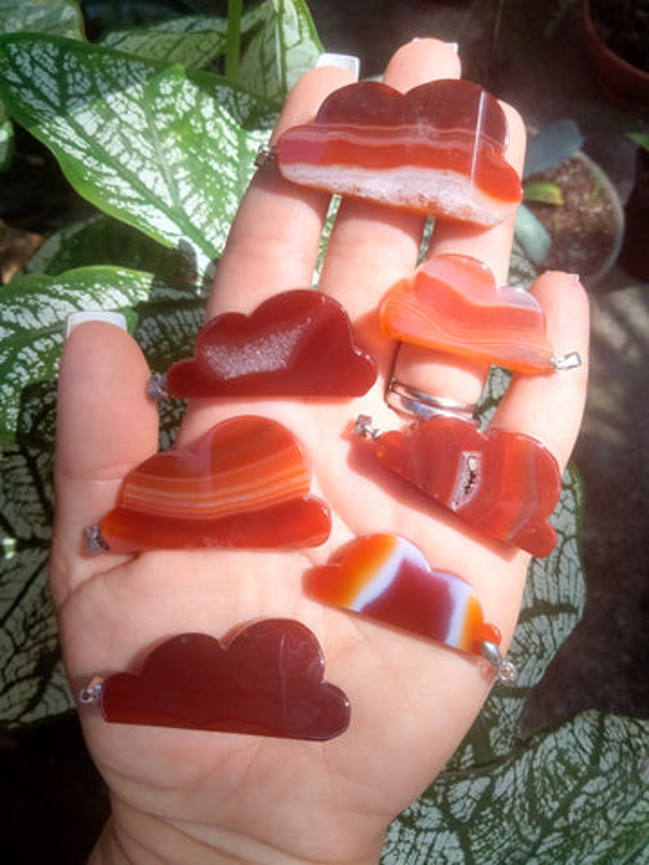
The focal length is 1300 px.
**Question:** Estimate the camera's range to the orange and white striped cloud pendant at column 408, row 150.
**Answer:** 10.8in

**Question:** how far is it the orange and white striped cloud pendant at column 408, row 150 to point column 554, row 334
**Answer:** 2.0in

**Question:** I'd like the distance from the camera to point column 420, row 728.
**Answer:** 10.3in

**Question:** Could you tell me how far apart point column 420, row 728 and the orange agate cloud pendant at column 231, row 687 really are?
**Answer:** 1.6in

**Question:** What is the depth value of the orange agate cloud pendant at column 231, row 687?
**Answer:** 10.0in

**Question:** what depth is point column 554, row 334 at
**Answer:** 10.9in

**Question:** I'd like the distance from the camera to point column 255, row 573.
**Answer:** 10.5in

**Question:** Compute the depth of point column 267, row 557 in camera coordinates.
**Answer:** 10.6in

